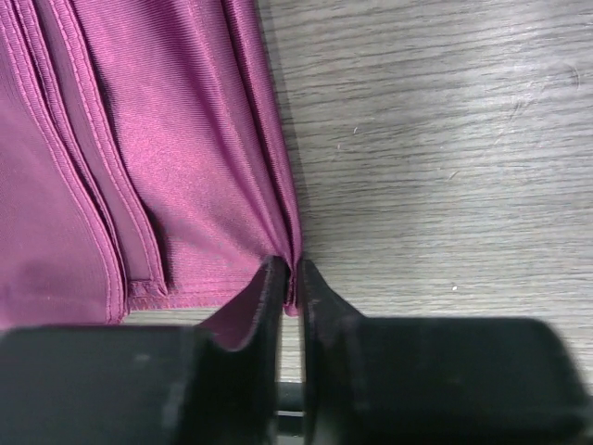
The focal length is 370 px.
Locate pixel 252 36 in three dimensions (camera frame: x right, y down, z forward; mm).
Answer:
(-14, -60, 115)

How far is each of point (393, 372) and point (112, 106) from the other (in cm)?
13.9

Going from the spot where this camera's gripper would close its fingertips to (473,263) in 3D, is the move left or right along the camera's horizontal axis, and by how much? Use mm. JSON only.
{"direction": "right", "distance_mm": 72}

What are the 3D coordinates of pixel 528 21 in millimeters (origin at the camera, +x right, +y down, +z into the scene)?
(67, -59, 104)

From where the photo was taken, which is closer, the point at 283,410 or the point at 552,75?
the point at 552,75

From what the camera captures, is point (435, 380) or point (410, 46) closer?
point (435, 380)

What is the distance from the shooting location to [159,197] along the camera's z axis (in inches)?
5.68

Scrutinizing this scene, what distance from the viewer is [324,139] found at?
0.129 m

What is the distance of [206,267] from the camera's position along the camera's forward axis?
160 mm

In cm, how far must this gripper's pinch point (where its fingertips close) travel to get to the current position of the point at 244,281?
2.3

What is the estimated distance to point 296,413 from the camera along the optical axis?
20.4cm

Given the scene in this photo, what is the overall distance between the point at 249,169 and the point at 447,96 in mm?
71

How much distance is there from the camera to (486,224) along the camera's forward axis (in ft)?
0.435

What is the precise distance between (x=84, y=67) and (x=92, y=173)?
0.133ft

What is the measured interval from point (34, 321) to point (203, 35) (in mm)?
174

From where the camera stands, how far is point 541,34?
10.5 cm

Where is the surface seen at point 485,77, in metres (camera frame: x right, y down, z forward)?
(0.059, -0.046, 0.112)

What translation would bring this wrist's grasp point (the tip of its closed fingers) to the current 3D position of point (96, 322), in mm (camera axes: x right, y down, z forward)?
(-99, 32, 36)

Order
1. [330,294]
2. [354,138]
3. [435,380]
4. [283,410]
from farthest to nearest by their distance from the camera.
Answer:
1. [283,410]
2. [354,138]
3. [330,294]
4. [435,380]

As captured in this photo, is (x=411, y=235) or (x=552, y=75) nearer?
(x=552, y=75)

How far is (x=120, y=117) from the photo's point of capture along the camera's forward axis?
13.4 cm

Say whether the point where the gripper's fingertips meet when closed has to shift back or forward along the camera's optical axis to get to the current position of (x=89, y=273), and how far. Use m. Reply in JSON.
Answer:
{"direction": "forward", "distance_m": 0.023}

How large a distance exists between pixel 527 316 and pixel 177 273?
0.490 feet

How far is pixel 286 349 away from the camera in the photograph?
17.6 centimetres

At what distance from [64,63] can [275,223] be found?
9.5 cm

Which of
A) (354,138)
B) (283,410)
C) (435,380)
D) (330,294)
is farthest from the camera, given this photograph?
(283,410)

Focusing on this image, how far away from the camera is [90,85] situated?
0.130 meters
